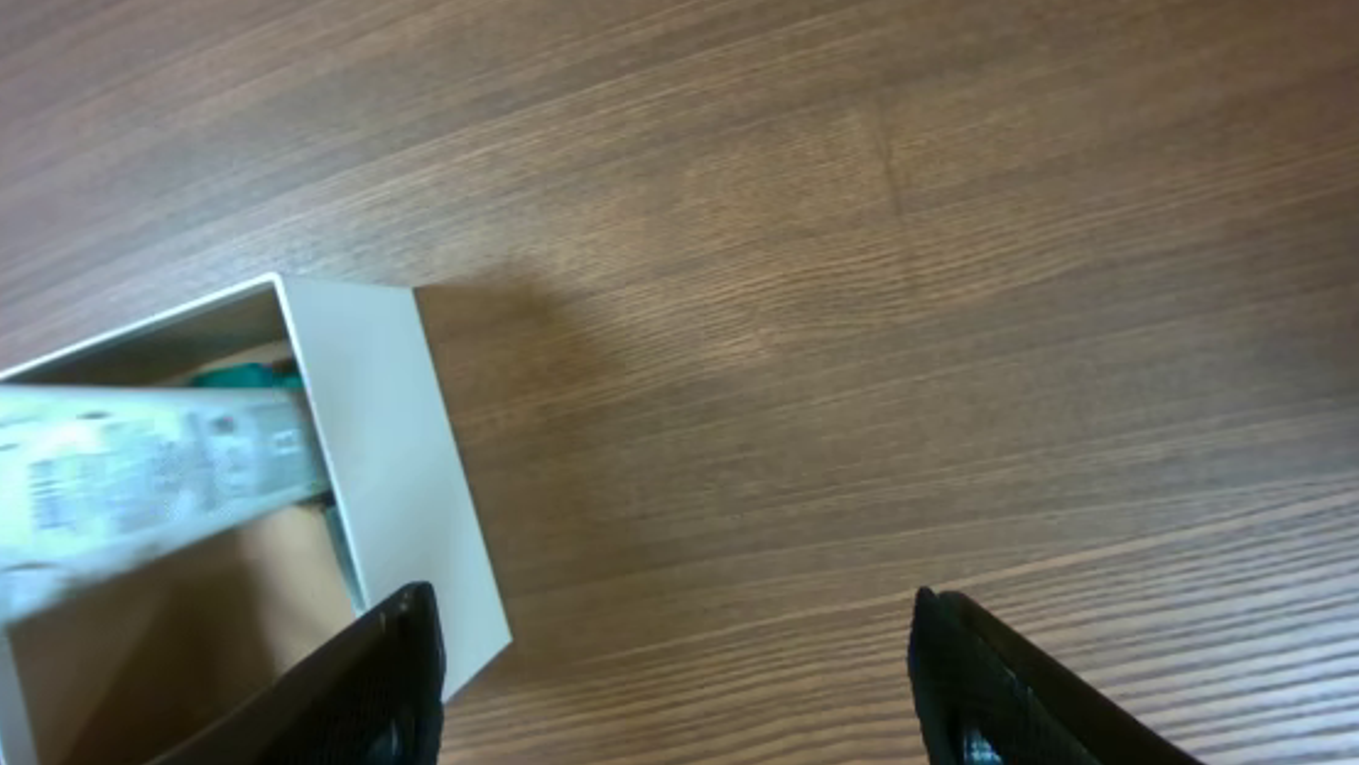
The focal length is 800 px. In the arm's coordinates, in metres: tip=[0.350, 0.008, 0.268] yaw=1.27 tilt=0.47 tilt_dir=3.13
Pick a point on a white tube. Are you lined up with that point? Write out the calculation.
White tube: pixel (79, 479)
Where the gripper would land: (787, 420)
Gap right in the picture: about -0.204 m
Gap up in the picture: about -0.007 m
Picture right, in the arm's axes = (cos(yaw), sin(yaw)) = (cos(1.27), sin(1.27)) = (0.296, 0.955)
Picture up, in the arm's axes = (-sin(yaw), cos(yaw)) = (-0.955, 0.296)
Move = gap right * picture right + gap up * picture up = -0.204 * (0.296, 0.955) + (-0.007) * (-0.955, 0.296) = (-0.054, -0.197) m
New position = tip + move = (0.350, 0.008) + (-0.054, -0.197) = (0.296, -0.189) m
Length of the move = sqrt((-0.054)^2 + (-0.197)^2) = 0.204 m
Lined up (within 0.02 m)? 0.204 >= 0.02, so no
